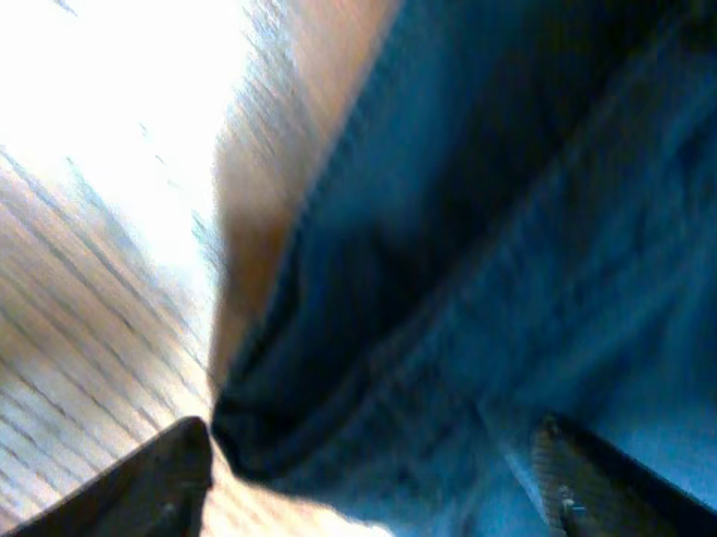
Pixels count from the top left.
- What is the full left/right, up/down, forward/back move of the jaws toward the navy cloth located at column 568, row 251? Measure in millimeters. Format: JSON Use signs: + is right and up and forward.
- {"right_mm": 34, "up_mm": 38, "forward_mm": 6}
